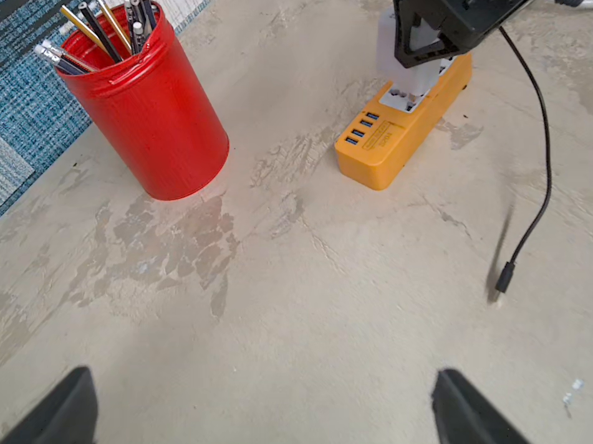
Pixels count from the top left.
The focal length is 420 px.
(1) Estimate the camera's range to the spot at (350, 35). In inches, please.
Solution: about 19 inches
(2) Is the spot at (56, 151) more remote from the camera than the spot at (537, 51)? (Y/N)
Solution: Y
(3) Tell me how far into the scene the spot at (43, 273) sits, measured from the camera. In inches, please.
Solution: about 16 inches
(4) i need the depth for the spot at (133, 304)
In inches, please.
Solution: about 14 inches
(5) At what distance from the camera does the spot at (236, 165) appear in inches?
Solution: about 17 inches
(6) The spot at (43, 273) is how far from the spot at (350, 35) in inches?
Solution: about 17 inches
(7) From this vantage point, how far off is the spot at (55, 75) in inches?
Solution: about 20 inches
